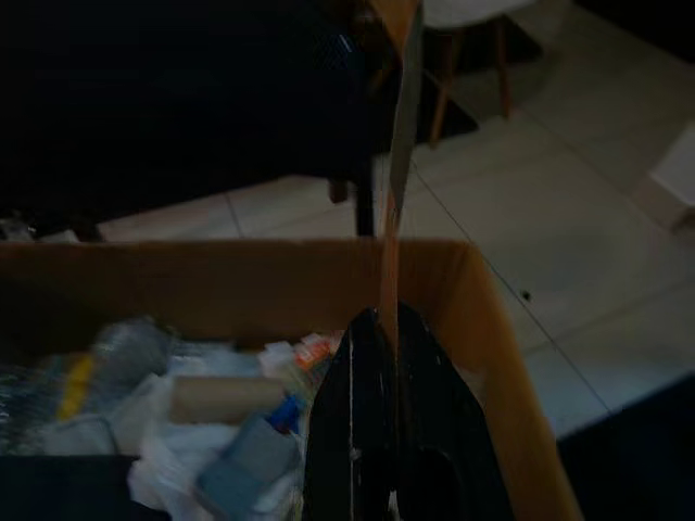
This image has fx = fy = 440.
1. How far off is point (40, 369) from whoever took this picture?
41.4 centimetres
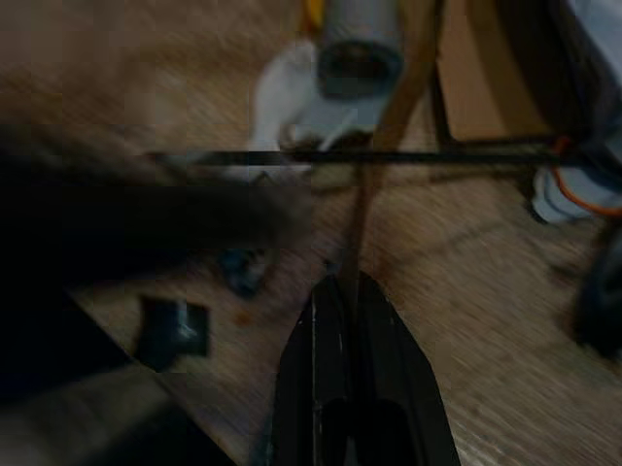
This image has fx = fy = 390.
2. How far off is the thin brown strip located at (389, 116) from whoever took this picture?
14.0 centimetres
